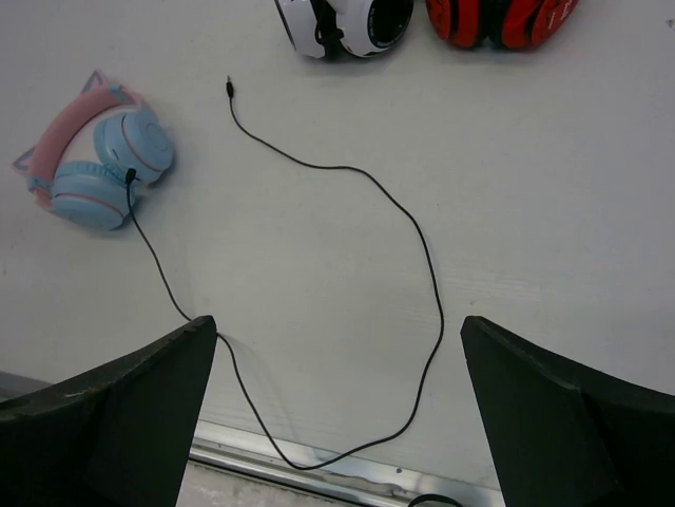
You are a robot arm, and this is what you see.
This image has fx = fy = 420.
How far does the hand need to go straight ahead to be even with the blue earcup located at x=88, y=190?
Looks like 259 millimeters.
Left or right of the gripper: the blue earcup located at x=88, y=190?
Hmm, left.
